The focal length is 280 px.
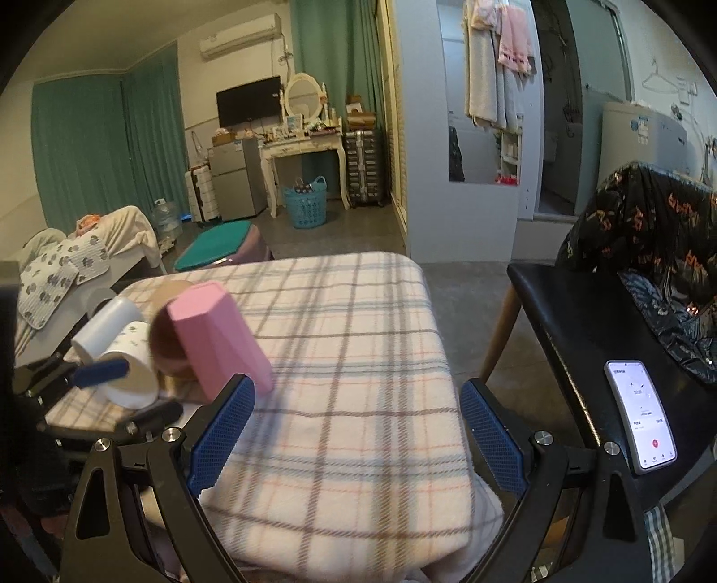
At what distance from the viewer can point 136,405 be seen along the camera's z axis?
7.76 inches

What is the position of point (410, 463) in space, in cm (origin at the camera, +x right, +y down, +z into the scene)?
(3.4, 10.8, 15.9)

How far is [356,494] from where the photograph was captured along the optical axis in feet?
0.473

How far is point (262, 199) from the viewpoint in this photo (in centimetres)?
261.2

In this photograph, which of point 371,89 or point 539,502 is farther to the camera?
point 371,89

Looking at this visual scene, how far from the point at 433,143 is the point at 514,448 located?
1302 mm

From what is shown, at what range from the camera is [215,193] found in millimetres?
2364

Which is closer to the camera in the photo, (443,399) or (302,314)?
(443,399)

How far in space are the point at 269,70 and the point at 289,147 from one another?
3.312 feet

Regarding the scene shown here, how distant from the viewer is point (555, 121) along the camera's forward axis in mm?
1650

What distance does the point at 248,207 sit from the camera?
8.142ft

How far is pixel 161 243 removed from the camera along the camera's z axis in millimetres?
2120

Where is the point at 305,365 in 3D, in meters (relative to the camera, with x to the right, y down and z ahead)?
(-0.048, 0.058, 0.243)

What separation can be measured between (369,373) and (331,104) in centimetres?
272.0

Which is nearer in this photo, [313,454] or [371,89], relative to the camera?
[313,454]

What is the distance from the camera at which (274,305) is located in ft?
1.077

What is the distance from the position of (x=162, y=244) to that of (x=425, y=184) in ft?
7.674
